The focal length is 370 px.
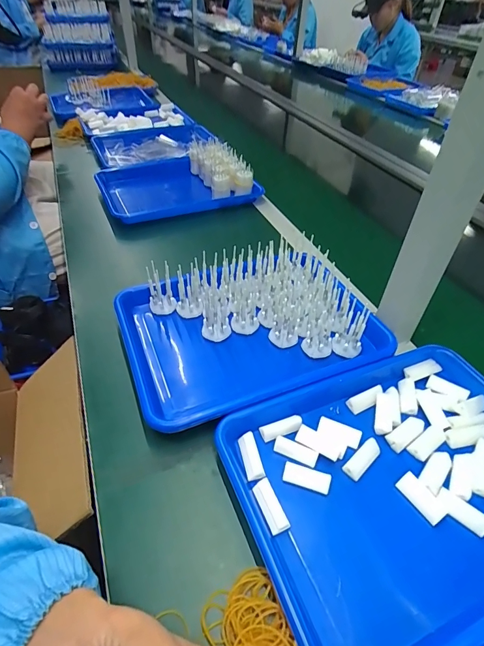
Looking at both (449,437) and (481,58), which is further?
(449,437)

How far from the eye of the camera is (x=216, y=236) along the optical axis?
2.611 feet

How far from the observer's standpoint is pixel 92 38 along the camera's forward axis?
1621 millimetres

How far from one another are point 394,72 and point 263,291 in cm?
195.4

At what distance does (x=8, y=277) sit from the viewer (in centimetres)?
99.9

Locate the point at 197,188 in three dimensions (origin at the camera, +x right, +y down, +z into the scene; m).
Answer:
(-0.110, -0.336, 0.928)

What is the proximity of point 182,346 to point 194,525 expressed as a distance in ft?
0.76

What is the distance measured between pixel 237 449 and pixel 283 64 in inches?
98.71

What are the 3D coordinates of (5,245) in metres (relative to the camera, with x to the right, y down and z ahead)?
(-0.608, -0.199, 0.950)

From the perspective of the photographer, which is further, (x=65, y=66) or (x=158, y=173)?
(x=65, y=66)

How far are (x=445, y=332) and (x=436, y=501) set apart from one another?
1.197 feet

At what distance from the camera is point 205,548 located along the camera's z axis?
0.33 m

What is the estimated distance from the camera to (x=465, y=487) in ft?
1.20

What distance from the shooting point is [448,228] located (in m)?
0.40

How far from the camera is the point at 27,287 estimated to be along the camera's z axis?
40.30 inches

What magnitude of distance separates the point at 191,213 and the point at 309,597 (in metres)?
0.67

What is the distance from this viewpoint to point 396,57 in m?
2.00

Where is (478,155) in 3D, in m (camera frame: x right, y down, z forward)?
(0.223, -0.158, 0.349)

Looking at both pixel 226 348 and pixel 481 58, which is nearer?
pixel 481 58

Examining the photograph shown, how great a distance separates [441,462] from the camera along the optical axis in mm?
386

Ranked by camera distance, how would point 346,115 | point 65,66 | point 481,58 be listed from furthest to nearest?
point 346,115, point 65,66, point 481,58

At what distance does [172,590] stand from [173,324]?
1.048ft

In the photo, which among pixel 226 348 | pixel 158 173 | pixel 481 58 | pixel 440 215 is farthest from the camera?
pixel 158 173
